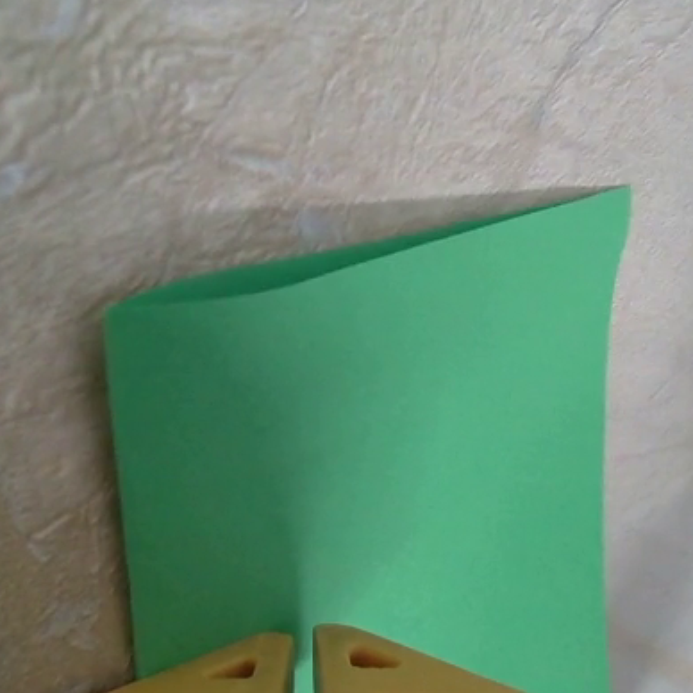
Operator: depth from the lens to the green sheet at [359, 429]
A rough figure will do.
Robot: 86 mm.
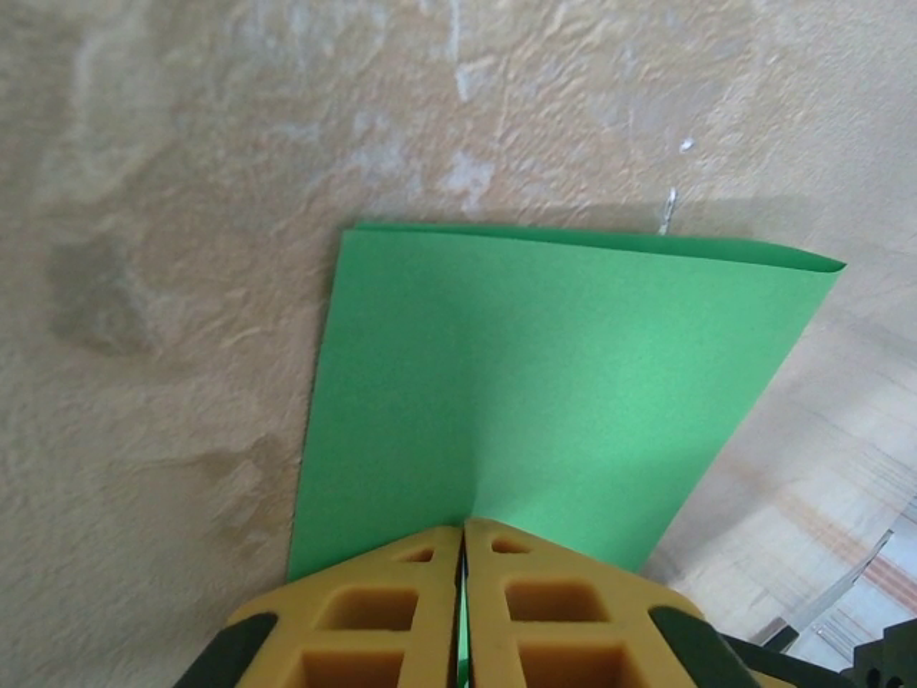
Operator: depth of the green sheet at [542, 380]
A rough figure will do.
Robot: 81 mm.
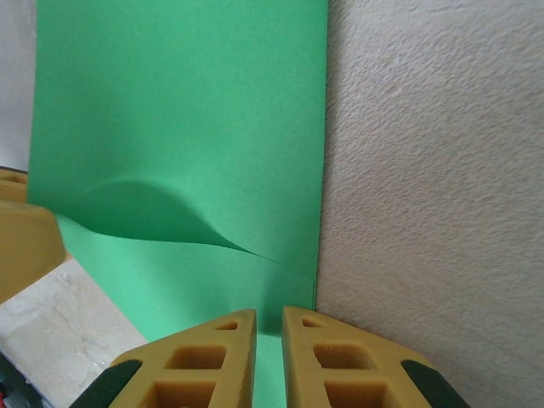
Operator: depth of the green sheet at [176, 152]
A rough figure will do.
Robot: 93 mm.
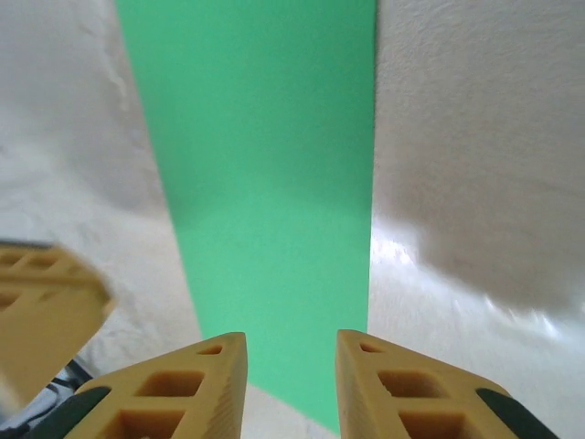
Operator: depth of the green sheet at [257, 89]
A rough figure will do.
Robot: 114 mm.
